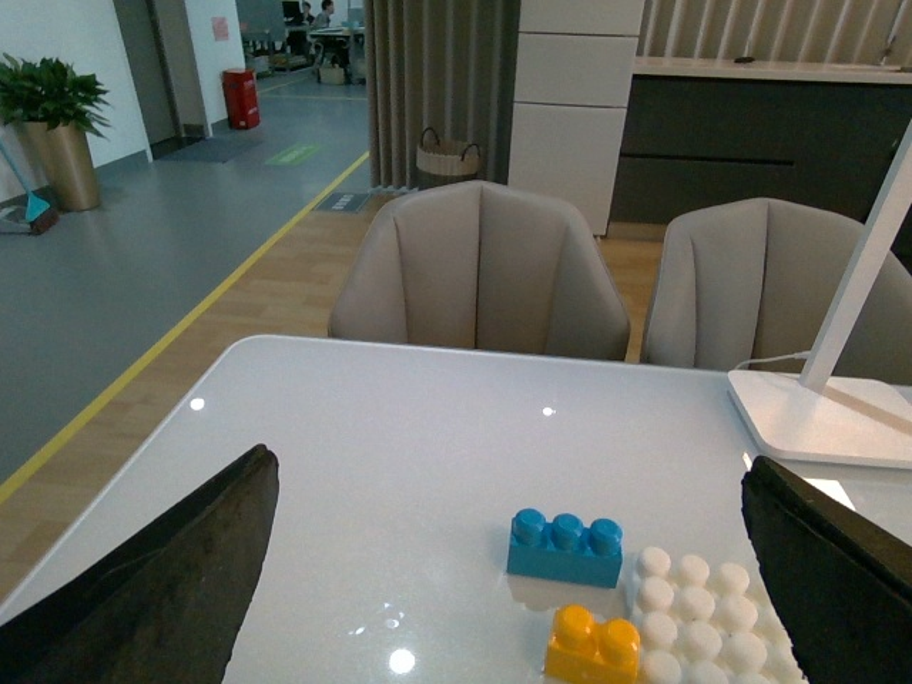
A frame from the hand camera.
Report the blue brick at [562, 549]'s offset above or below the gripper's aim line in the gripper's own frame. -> Down by 31.2 centimeters.
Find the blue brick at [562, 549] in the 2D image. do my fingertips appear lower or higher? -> Higher.
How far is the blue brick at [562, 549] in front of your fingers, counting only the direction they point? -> 25.0 centimeters.
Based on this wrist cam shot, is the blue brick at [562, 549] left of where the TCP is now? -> No.
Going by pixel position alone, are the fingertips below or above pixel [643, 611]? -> Above.
